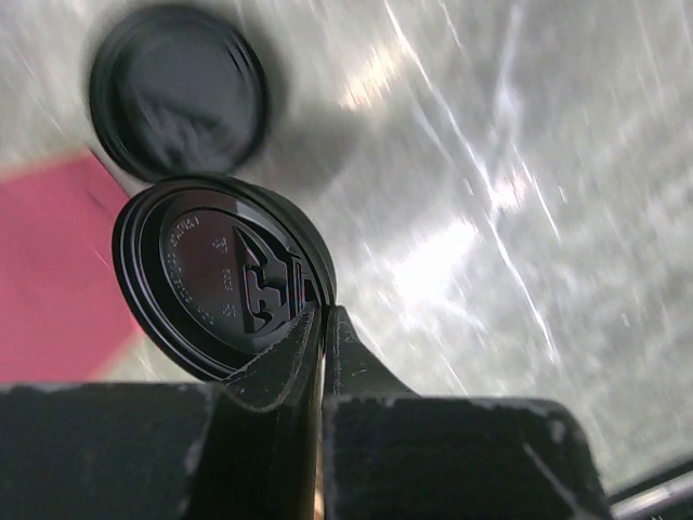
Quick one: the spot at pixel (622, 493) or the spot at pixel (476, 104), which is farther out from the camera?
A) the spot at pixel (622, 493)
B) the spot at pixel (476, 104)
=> A
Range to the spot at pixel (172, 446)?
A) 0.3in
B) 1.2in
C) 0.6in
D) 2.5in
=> B
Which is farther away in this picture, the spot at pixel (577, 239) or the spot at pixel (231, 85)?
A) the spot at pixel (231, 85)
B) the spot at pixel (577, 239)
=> B
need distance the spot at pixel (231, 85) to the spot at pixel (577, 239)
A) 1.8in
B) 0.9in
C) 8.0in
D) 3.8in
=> C
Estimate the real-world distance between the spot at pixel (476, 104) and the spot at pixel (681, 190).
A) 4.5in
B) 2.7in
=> A
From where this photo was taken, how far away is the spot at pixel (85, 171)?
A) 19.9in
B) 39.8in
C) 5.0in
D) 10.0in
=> D
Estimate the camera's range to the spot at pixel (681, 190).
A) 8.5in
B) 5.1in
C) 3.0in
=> A
